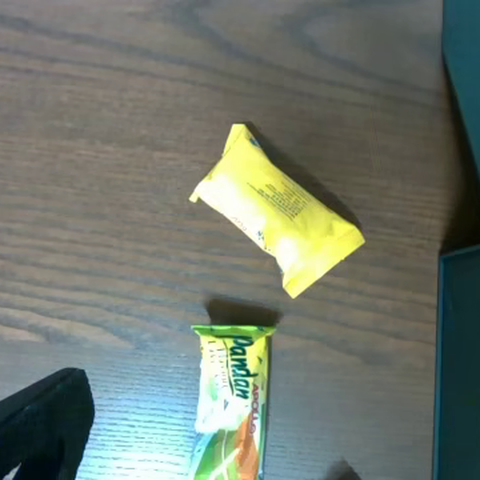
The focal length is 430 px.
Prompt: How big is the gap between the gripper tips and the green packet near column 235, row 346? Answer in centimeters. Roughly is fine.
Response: 19

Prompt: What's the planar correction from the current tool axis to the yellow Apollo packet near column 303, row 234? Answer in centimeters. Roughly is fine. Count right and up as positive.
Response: [1, -5]

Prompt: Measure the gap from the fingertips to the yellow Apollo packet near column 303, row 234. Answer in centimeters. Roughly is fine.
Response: 19

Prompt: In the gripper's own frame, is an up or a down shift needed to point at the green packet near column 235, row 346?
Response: down

